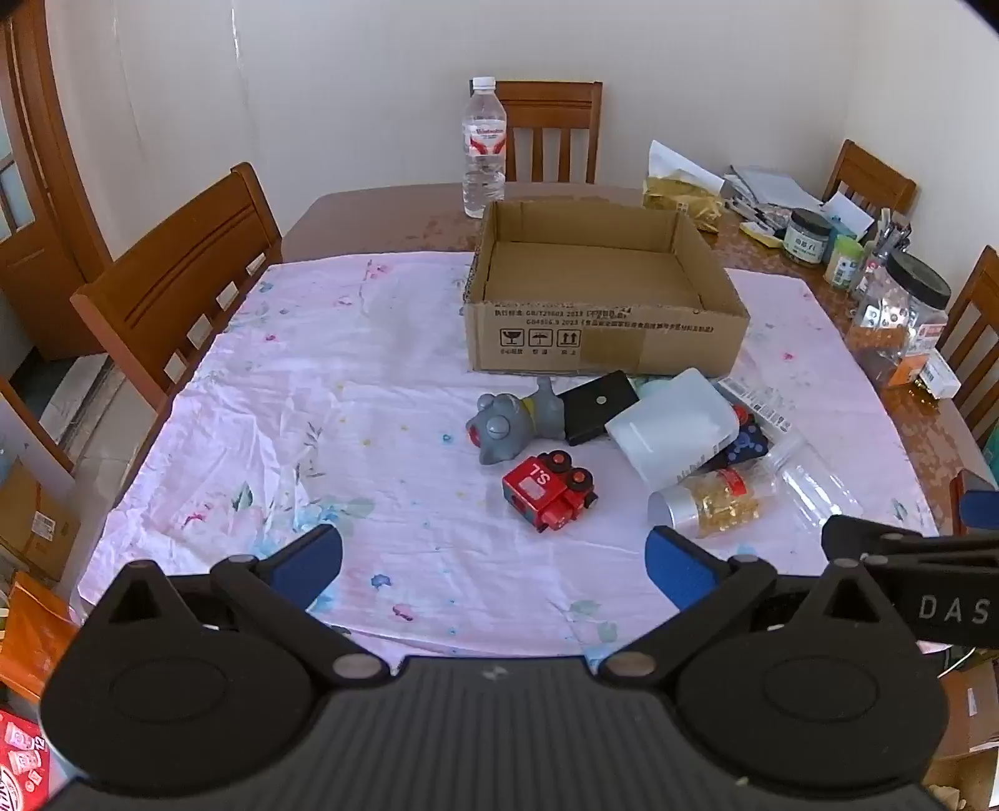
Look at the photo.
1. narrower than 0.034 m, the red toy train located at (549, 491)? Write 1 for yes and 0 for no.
0
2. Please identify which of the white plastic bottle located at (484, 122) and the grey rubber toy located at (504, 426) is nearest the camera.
the grey rubber toy
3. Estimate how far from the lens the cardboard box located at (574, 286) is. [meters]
approximately 0.497 m
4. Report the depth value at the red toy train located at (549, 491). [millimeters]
approximately 306 mm
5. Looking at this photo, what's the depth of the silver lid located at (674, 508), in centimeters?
approximately 27.8 cm
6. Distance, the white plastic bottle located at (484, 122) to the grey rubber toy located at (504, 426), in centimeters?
approximately 47.0 cm
